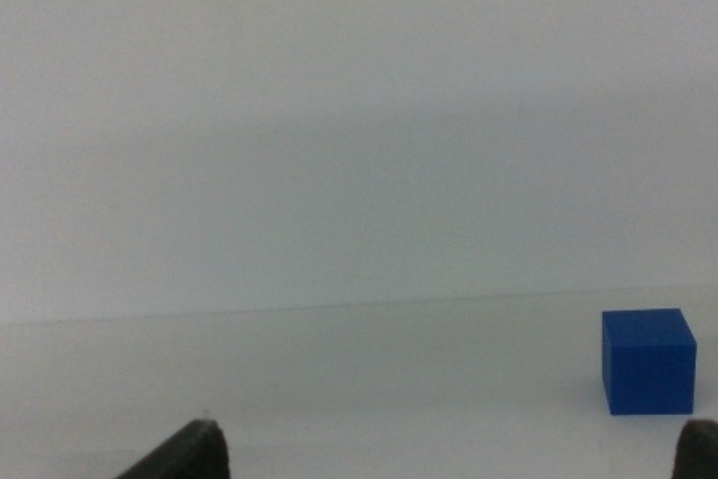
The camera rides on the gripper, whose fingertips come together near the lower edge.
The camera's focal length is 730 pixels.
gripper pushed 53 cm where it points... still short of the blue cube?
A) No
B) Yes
A) No
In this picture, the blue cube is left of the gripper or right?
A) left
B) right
B) right
